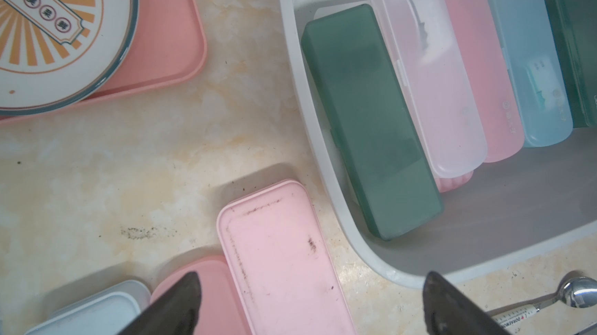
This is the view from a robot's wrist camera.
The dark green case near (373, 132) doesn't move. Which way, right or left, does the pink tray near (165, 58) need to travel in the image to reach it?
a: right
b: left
a

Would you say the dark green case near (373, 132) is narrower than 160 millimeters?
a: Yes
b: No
a

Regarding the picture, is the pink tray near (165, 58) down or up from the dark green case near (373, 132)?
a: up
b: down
a

